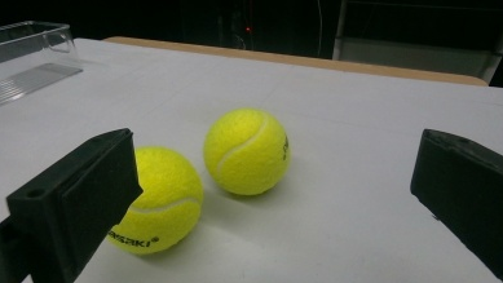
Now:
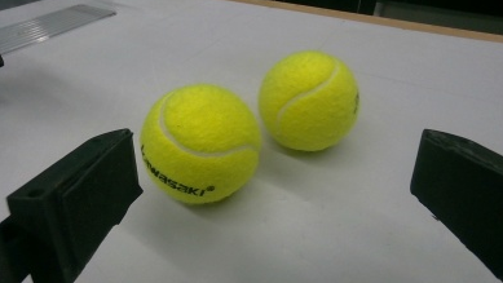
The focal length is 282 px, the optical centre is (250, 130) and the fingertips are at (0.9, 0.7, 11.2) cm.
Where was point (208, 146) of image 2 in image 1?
[149, 203]
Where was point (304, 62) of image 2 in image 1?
[236, 120]
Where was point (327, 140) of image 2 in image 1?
[263, 185]
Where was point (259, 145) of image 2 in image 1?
[201, 195]
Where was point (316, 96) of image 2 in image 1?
[246, 149]
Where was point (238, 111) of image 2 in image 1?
[177, 169]
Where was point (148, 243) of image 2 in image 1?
out of view
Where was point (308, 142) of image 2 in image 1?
[246, 188]
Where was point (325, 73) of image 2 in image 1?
[254, 128]
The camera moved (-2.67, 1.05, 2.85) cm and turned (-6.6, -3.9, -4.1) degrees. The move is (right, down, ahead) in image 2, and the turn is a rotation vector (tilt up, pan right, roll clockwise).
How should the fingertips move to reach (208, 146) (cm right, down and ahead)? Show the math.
Match in image 1: (149, 203)
Lens distortion: small
With the camera's turn undone = (149, 203) rotated by (6.6, 3.9, 4.1) degrees = (168, 162)
Shift in x = 168 - 208 = -40 px
Pixels from centre = 168 - 250 = -82 px
Depth = (focal length · move right - pixels from centre · move ahead) / shift = (282 · (-2.67) - (-82) · 2.85) / (-40) = (-752.94 - (-233.7)) / (-40) = -519.24 / (-40) = 13.0 cm
Right of the camera = (x - centre x) · depth / focal length = (208 - 250) · 13.0 / 282 = -1.9 cm
Down from the camera = (y - centre y) · depth / focal length = (146 - 130) · 13.0 / 282 = 0.7 cm
From the fingertips = (right, down, depth) - fingertips = (-1.9, 0.7, 13.0) - (0.9, 0.7, 11.2) = (-2.8, 0.0, 1.8) cm
Is that point where the fingertips would close? no
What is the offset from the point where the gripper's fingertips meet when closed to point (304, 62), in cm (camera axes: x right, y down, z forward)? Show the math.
Match in image 1: (236, 120)
Lens distortion: small
With the camera's turn undone = (236, 120) rotated by (6.6, 3.9, 4.1) degrees = (257, 87)
Shift in x = 257 - 304 = -47 px
Pixels from centre = 257 - 250 = 7 px
Depth = (focal length · move right - pixels from centre · move ahead) / shift = (282 · (-2.67) - 7 · 2.85) / (-47) = (-752.94 - 19.95) / (-47) = -772.89 / (-47) = 16.4 cm
Right of the camera = (x - centre x) · depth / focal length = (304 - 250) · 16.4 / 282 = 3.1 cm
Down from the camera = (y - centre y) · depth / focal length = (62 - 130) · 16.4 / 282 = -4.0 cm
From the fingertips = (right, down, depth) - fingertips = (3.1, -4.0, 16.4) - (0.9, 0.7, 11.2) = (2.2, -4.7, 5.2) cm
Is that point where the fingertips would close? no
